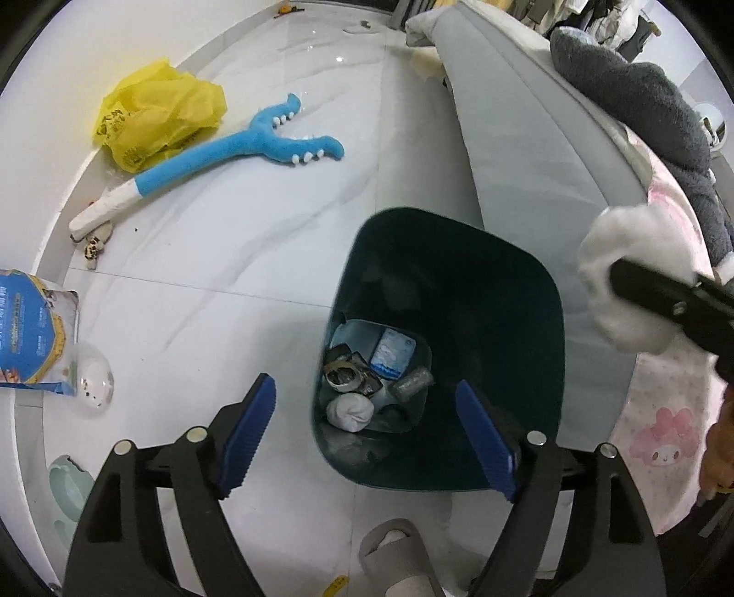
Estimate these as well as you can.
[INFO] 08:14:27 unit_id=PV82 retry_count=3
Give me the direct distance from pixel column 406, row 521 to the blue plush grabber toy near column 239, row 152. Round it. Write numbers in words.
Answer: Eighty-one centimetres
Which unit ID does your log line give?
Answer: PV82
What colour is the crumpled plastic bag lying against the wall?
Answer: The crumpled plastic bag is yellow.
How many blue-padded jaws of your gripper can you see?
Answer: I can see two blue-padded jaws.
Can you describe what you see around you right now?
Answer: I'm looking down at a dark bin with a few small items in it, standing on a pale marbled floor next to a bed. Along the wall there are a crumpled bag, a blue and white plush toy and a printed packet. A hand holding a dark tool and a white fluffy thing can be seen on the right.
